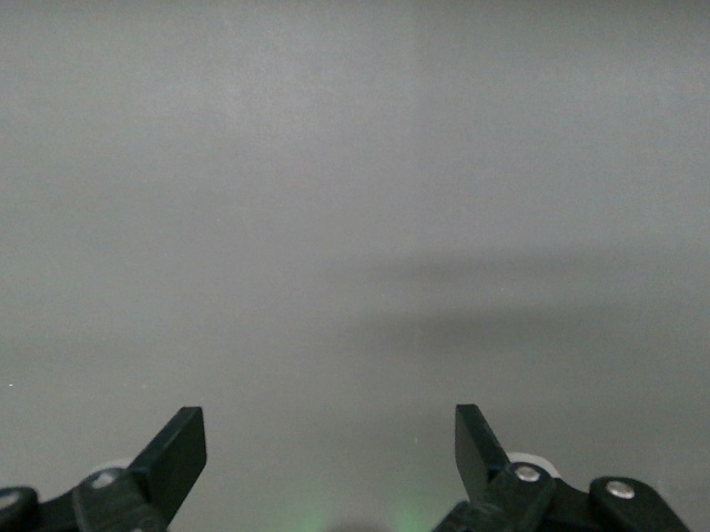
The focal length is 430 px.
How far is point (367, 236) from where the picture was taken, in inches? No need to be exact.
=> 21 in
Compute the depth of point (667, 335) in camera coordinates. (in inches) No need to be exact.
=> 22 in
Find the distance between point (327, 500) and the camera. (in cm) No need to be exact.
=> 64 cm
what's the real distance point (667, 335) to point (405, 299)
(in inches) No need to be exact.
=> 14 in
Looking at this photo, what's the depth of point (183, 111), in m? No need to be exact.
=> 0.50 m
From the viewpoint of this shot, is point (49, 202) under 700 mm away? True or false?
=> True
